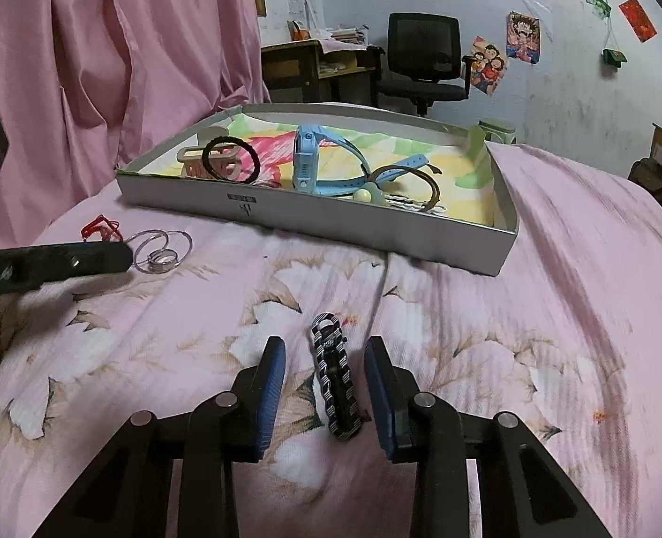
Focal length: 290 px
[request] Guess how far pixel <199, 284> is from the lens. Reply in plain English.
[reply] That's 146 millimeters.
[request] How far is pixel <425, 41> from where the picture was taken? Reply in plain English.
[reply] It's about 1265 millimeters away.
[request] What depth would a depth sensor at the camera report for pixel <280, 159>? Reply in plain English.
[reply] Somewhere near 284 millimeters.
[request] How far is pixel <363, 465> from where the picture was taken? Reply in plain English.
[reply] Roughly 86 millimeters from the viewpoint.
